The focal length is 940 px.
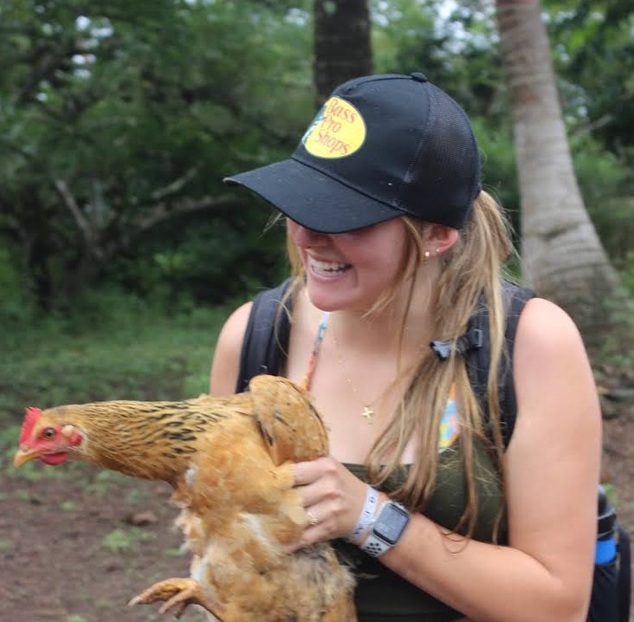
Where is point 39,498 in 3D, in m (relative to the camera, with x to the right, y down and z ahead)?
(-1.86, 1.26, 6.27)

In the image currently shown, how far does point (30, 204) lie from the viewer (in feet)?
45.3

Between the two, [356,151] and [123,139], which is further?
[123,139]

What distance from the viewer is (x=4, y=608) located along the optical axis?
15.5 feet

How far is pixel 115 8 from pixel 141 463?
23.9 ft

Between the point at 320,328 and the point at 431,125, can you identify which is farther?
the point at 320,328

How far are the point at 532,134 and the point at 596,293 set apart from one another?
4.65ft

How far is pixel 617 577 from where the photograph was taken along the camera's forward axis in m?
2.28

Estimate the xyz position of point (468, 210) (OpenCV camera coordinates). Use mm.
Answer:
(337, -225, 2090)

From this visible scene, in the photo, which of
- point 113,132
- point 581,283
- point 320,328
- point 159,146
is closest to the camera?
point 320,328

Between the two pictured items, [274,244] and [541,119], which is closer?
[541,119]

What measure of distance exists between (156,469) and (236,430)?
0.19 metres

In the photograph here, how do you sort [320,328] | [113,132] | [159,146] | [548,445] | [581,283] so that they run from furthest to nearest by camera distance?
1. [159,146]
2. [113,132]
3. [581,283]
4. [320,328]
5. [548,445]

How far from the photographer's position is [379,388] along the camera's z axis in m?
2.22

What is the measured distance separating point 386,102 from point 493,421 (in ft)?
2.37

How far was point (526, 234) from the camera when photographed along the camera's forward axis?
7750mm

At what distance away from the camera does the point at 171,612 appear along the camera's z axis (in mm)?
1945

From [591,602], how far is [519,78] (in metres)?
6.16

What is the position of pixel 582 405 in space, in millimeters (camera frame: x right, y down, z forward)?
(561, 200, 1981)

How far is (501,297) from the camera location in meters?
2.11

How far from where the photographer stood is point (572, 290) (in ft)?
23.9

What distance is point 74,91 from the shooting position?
1070 cm

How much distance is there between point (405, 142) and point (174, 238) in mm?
13837
